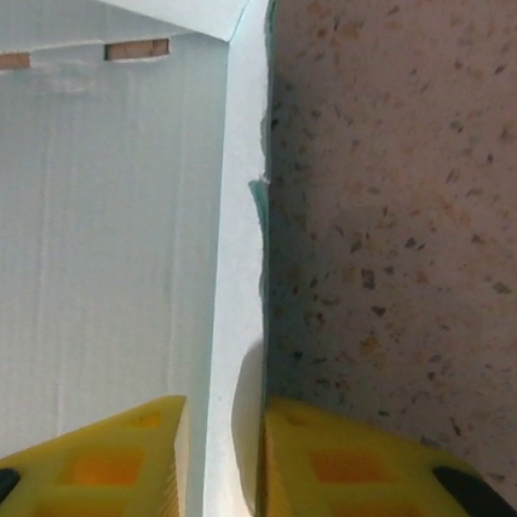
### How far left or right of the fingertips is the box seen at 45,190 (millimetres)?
Just about 51 mm to the left.

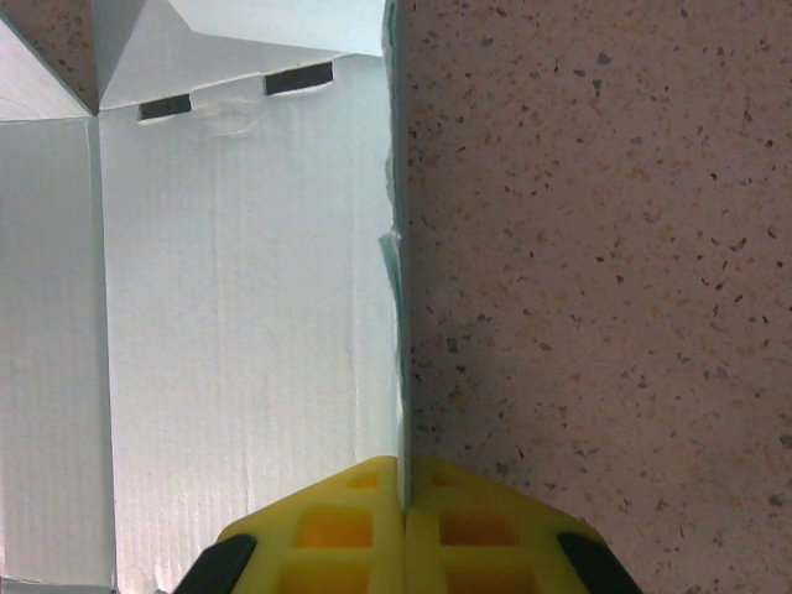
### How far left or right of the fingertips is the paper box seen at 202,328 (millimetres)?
Just about 60 mm to the left.

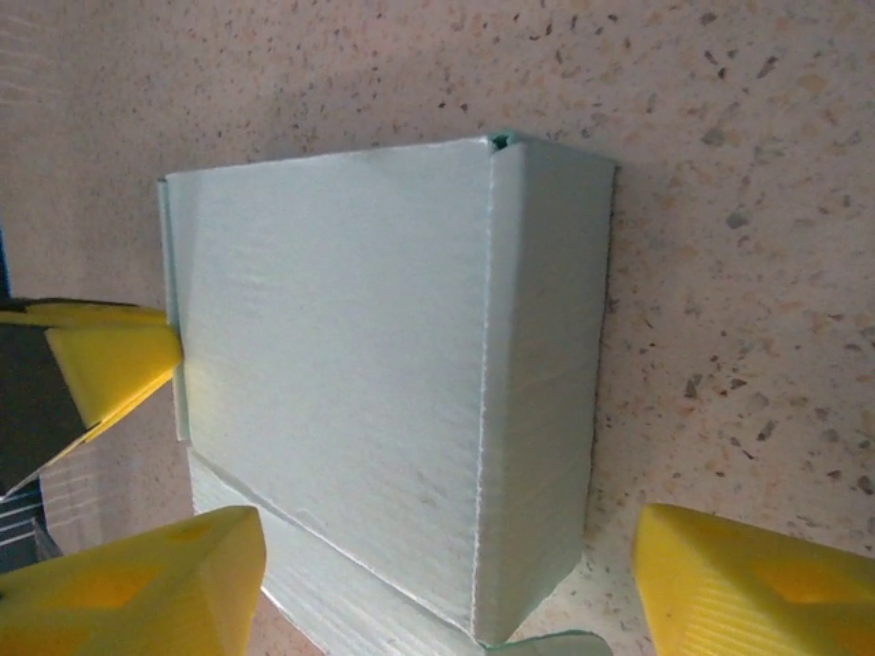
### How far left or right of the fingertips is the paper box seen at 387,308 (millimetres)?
Just about 13 mm to the left.

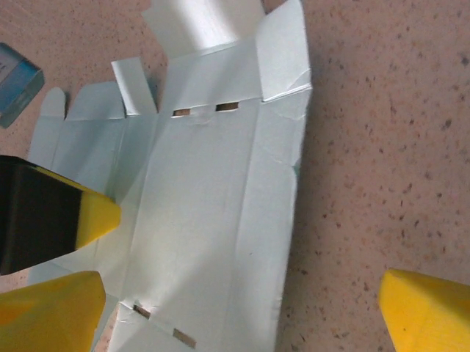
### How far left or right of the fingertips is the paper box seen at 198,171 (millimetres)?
Just about 27 mm to the left.

